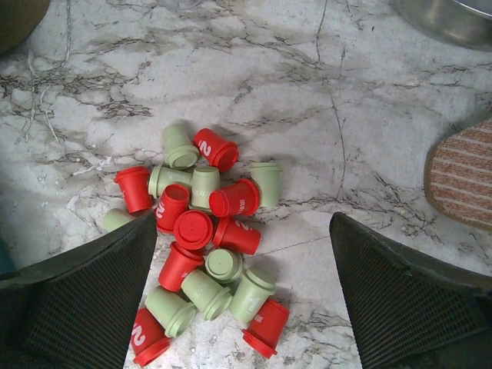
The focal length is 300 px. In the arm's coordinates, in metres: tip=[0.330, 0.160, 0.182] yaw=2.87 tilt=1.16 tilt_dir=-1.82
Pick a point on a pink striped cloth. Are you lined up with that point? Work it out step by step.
Pink striped cloth: at (458, 171)
Spot straight below the gripper: (252, 247)
Gap right in the image ≈ 0.203 m
Gap up in the image ≈ 0.071 m
Image right, in the arm's axes = (cos(yaw), sin(yaw)) = (cos(2.87), sin(2.87)) = (-0.963, 0.268)
Image up, in the arm's axes = (-sin(yaw), cos(yaw)) = (-0.268, -0.963)
Move = gap right · image right + gap up · image up = 0.203 · (-0.963, 0.268) + 0.071 · (-0.268, -0.963) = (-0.215, -0.014) m
Goal = tip + move = (0.330, 0.160) + (-0.215, -0.014) = (0.115, 0.146) m
Length of the move = √((-0.215)² + (-0.014)²) = 0.215 m
Lined up (within 0.02 m)? 0.215 ≥ 0.02, so no
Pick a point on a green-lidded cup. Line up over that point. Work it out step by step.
Green-lidded cup: at (173, 313)
Spot straight below the gripper: (252, 247)
Gap right in the image ≈ -0.072 m
Gap up in the image ≈ -0.058 m
Image right, in the arm's axes = (cos(yaw), sin(yaw)) = (cos(2.87), sin(2.87)) = (-0.963, 0.268)
Image up, in the arm's axes = (-sin(yaw), cos(yaw)) = (-0.268, -0.963)
Move = gap right · image right + gap up · image up = -0.072 · (-0.963, 0.268) + (-0.058) · (-0.268, -0.963) = (0.085, 0.037) m
Goal = tip + move = (0.330, 0.160) + (0.085, 0.037) = (0.415, 0.197) m
Length of the move = √(0.085² + 0.037²) = 0.093 m
Lined up to begin with (within 0.02 m)? 0.093 ≥ 0.02, so no
